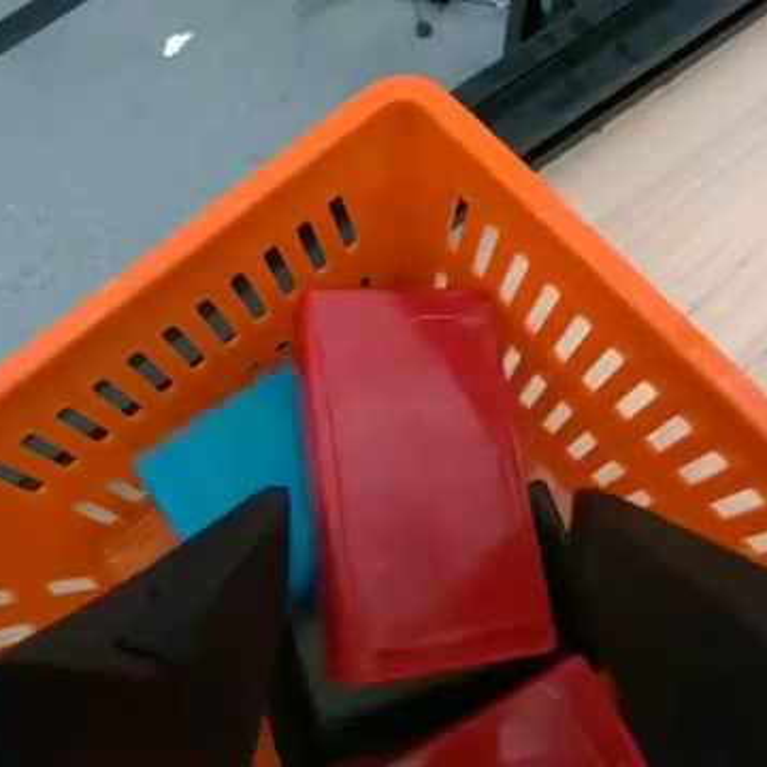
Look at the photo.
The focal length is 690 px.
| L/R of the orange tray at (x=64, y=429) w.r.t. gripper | left |
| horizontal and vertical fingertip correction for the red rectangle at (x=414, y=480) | 0.3 cm left, 0.7 cm up |
